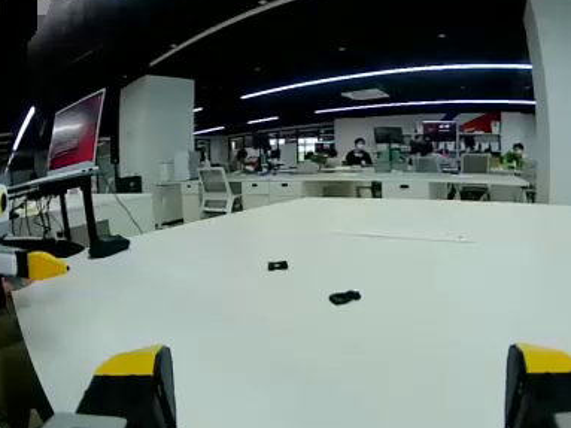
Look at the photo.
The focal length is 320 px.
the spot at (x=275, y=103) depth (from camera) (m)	5.32
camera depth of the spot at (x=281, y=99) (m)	5.28
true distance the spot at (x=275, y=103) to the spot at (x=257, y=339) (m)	5.46
